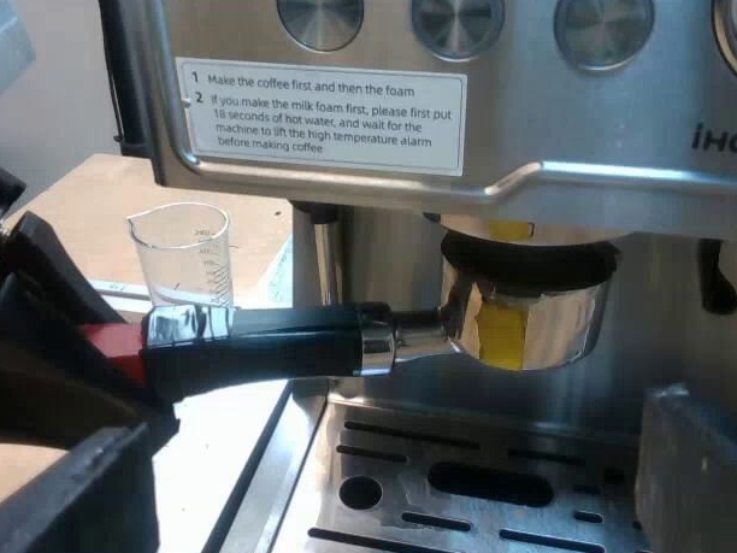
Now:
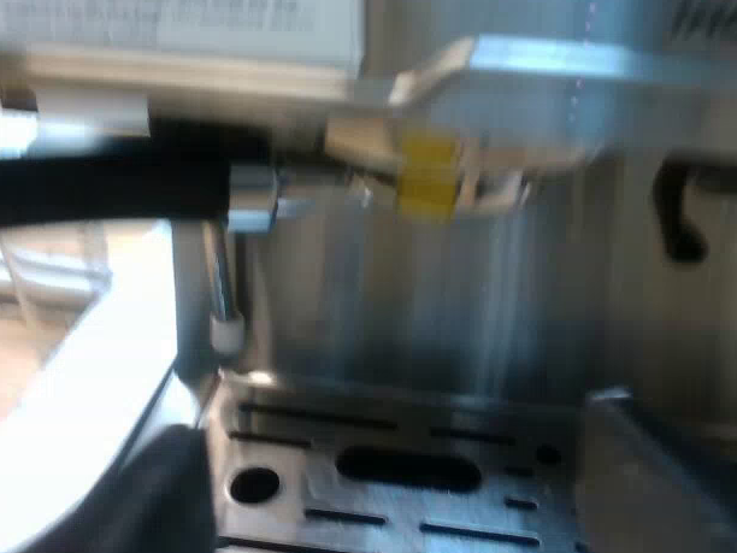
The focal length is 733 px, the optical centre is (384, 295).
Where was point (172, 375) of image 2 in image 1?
[290, 396]
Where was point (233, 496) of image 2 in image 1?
[343, 501]
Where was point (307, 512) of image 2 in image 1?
[405, 517]
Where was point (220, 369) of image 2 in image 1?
[330, 393]
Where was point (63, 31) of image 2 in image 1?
[255, 159]
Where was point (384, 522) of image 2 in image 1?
[470, 528]
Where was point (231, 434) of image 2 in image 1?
[339, 448]
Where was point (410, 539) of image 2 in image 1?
[491, 543]
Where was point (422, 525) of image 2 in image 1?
[501, 532]
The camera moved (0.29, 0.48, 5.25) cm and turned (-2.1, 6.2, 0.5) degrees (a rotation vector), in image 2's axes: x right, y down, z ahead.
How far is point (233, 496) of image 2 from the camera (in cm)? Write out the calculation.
Match in image 1: (343, 501)
Lens distortion: small
Without the rotation = (343, 501) rotated by (2.1, -6.2, -0.5) degrees = (265, 475)
Parallax in x = 265 - 233 = 32 px
Pixels from centre = 265 - 384 = -119 px
Depth = (focal length * move right - pixels from centre * move ahead) / parallax = (733 * 0.29 - (-119) * 5.25) / 32 = (212.57 - (-624.75)) / 32 = 837.32 / 32 = 26.2 cm
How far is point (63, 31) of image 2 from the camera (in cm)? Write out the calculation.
Match in image 1: (255, 159)
Lens distortion: small
Without the rotation = (255, 159) rotated by (2.1, -6.2, -0.5) degrees = (169, 129)
Parallax in x = 169 - 63 = 106 px
Pixels from centre = 169 - 384 = -215 px
Depth = (focal length * move right - pixels from centre * move ahead) / parallax = (733 * 0.29 - (-215) * 5.25) / 106 = (212.57 - (-1128.75)) / 106 = 1341.32 / 106 = 12.7 cm
